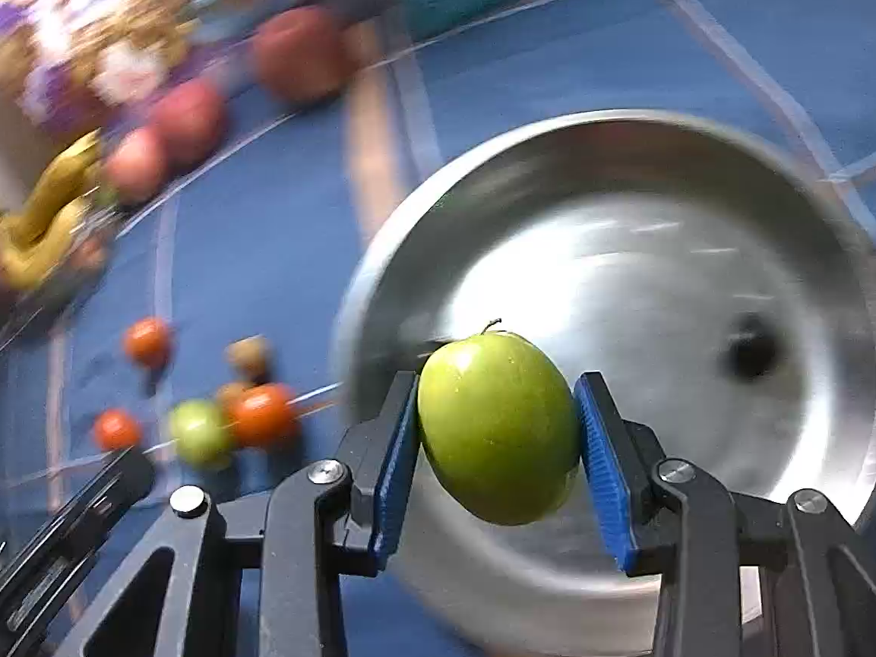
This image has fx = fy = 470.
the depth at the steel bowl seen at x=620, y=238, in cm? 22.7 cm
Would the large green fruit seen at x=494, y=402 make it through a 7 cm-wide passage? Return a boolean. true
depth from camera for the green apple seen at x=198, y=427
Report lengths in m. 0.213 m
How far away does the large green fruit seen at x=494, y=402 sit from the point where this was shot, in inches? 3.9 in
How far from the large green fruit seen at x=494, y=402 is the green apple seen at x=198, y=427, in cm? 21.1 cm
